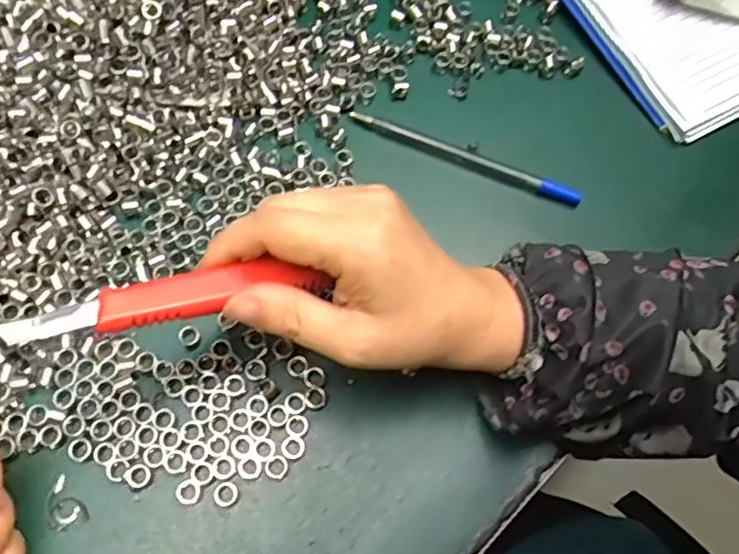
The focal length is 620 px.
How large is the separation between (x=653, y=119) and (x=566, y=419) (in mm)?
217

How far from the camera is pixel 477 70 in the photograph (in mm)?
398

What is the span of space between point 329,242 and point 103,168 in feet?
0.563

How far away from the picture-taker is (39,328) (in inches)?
8.38

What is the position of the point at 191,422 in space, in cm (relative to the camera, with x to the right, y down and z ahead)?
(-8.5, 6.9, 29.2)

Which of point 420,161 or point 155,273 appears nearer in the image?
point 155,273

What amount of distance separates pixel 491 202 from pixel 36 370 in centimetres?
26.5

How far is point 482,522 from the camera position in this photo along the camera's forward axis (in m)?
0.296

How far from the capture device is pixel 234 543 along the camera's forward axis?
0.281 m

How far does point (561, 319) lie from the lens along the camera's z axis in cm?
26.4

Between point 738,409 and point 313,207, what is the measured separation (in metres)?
0.207

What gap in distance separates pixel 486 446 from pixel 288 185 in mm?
174

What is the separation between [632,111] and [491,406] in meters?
0.228

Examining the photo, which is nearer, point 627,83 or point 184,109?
point 184,109

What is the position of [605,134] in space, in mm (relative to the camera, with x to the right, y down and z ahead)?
(158, -96, 428)

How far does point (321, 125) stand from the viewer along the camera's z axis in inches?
14.53

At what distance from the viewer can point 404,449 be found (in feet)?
1.005

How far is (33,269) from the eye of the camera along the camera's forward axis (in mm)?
312

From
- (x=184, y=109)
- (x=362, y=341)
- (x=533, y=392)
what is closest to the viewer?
(x=362, y=341)

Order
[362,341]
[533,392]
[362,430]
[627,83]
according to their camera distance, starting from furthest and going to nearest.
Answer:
1. [627,83]
2. [362,430]
3. [533,392]
4. [362,341]

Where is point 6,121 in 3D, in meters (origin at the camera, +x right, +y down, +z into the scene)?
(-0.188, -0.081, 0.313)

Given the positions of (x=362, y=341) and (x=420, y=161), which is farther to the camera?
(x=420, y=161)

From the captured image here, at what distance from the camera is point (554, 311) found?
26.9 cm
